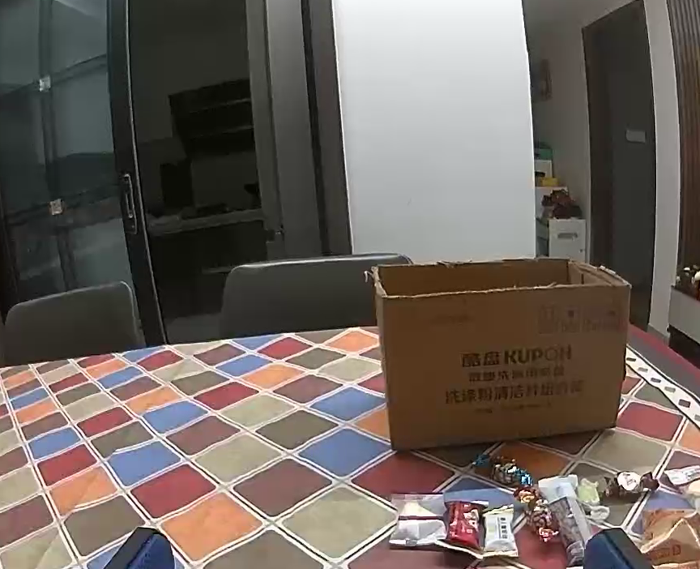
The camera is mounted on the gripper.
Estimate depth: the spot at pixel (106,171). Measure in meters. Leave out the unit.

1.637

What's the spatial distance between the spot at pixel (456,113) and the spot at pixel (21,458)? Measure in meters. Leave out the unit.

1.416

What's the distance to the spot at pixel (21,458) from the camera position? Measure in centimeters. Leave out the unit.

49.4

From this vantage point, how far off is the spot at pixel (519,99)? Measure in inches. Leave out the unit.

56.8

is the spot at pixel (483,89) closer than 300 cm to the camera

yes

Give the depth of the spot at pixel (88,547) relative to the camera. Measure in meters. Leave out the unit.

0.336

